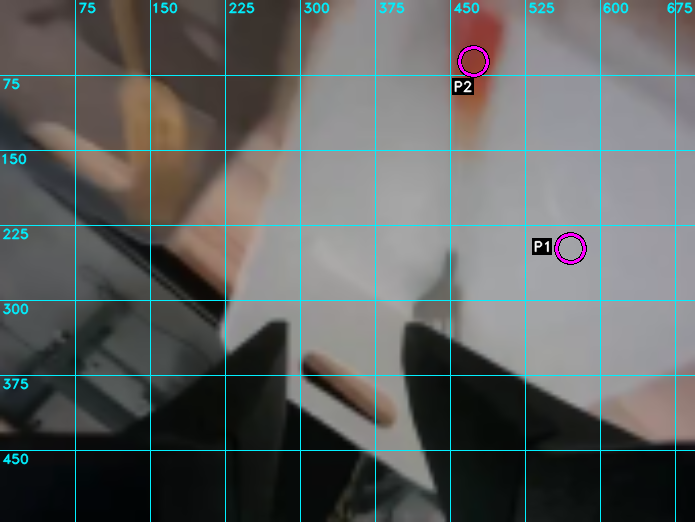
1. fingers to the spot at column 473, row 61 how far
11.5 cm
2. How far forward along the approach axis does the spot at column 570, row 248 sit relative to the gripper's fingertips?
8.5 cm
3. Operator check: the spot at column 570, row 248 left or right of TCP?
right
